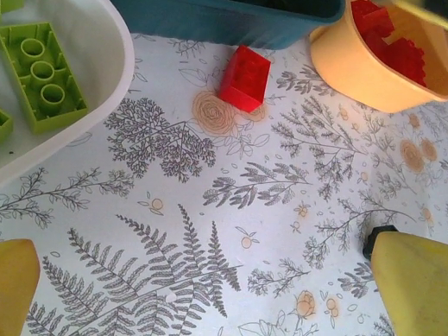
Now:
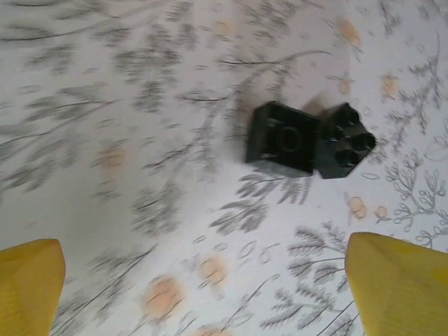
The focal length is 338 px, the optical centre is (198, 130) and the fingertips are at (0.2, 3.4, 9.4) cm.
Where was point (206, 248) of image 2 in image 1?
[332, 291]
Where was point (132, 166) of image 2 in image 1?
[309, 221]
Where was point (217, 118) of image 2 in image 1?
[353, 222]
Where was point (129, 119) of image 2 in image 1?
[314, 197]
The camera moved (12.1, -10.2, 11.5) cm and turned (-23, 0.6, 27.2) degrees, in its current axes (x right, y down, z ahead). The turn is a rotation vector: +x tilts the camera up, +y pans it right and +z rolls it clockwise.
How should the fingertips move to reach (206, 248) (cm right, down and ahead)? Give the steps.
Same point in image 1: (332, 291)
Lens distortion: small
With the camera's turn undone = (332, 291) rotated by (23, -0.6, -27.2) degrees = (344, 78)
Disparity in y = 78 − 248 = -170 px
Pixels from centre = 78 − 130 = -52 px
Depth = (focal length × move down − pixels from centre × move ahead) / disparity = (338 × (-10.2) − (-52) × 11.5) / (-170) = (-3447.6 − (-598)) / (-170) = -2849.6 / (-170) = 16.8 cm
Right of the camera = (x − centre x) × depth / focal length = (206 − 198) × 16.8 / 338 = 0.4 cm
Down from the camera = (y − centre y) × depth / focal length = (248 − 130) × 16.8 / 338 = 5.9 cm
Offset = (right, down, depth) − fingertips = (0.4, 5.9, 16.8) − (0.2, 3.4, 9.4) = (0.2, 2.5, 7.4) cm
Would closing now pinch that exact spot? no
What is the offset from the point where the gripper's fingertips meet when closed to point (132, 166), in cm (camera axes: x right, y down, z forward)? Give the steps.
Same point in image 1: (309, 221)
Lens distortion: small
With the camera's turn undone = (309, 221) rotated by (23, -0.6, -27.2) degrees = (303, 28)
Disparity in x = 303 − 132 = 171 px
Pixels from centre = 303 − 198 = 105 px
Depth = (focal length × move right − pixels from centre × move ahead) / disparity = (338 × 12.1 − 105 × 11.5) / 171 = (4089.8 − 1207.5) / 171 = 2882.3 / 171 = 16.9 cm
Right of the camera = (x − centre x) × depth / focal length = (132 − 198) × 16.9 / 338 = -3.3 cm
Down from the camera = (y − centre y) × depth / focal length = (166 − 130) × 16.9 / 338 = 1.8 cm
Offset = (right, down, depth) − fingertips = (-3.3, 1.8, 16.9) − (0.2, 3.4, 9.4) = (-3.5, -1.6, 7.5) cm
Would closing now pinch that exact spot? no
